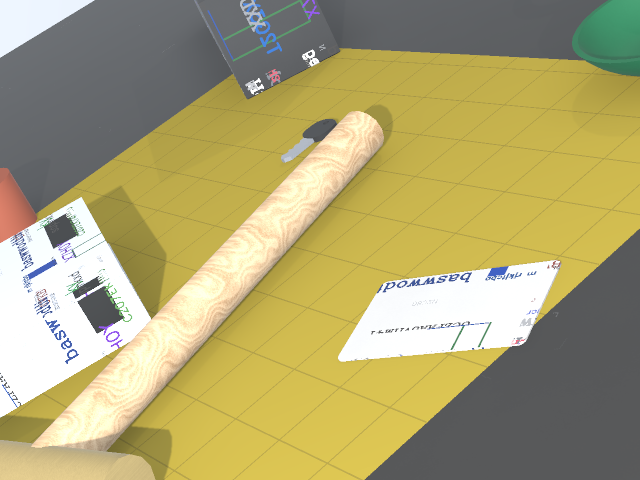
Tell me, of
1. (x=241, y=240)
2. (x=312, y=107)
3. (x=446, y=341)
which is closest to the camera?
(x=446, y=341)

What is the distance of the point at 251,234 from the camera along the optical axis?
2.139 feet

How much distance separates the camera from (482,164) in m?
0.664

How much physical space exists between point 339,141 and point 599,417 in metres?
0.273

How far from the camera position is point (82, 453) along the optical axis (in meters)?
0.542

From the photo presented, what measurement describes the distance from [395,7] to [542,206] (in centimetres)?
34.5

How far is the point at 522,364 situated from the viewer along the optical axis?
0.511 meters

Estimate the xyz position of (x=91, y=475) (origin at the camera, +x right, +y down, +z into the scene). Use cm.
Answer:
(-8.7, 9.0, 52.6)

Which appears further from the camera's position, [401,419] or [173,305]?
[173,305]

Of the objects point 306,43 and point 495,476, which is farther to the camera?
point 306,43

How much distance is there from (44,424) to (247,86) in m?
0.320

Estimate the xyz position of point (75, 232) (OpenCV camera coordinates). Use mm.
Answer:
(-129, -4, 726)

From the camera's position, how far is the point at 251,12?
0.866 metres

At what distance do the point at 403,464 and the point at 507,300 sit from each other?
93 mm

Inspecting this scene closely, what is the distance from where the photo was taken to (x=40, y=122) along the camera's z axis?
3.436ft

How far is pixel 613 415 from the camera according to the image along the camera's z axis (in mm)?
464

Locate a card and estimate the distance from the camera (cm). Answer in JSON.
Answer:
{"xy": [452, 312], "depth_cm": 56.1}

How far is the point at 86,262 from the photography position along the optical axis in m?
0.685
